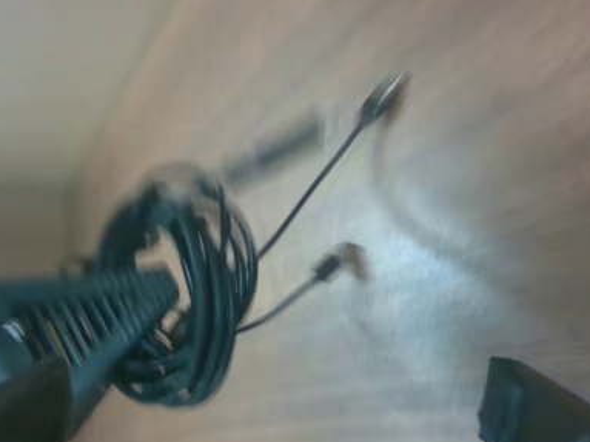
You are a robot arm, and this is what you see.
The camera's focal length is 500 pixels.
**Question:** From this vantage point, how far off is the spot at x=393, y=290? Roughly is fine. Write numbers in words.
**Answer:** Thirty centimetres.

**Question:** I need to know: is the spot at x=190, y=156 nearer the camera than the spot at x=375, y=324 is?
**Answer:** No.

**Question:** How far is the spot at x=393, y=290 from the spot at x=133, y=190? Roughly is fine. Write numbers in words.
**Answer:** Forty-seven centimetres.

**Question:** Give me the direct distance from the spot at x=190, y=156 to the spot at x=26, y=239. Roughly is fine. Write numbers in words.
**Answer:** Fifty-five centimetres.

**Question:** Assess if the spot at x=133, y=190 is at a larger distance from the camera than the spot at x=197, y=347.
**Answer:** Yes.

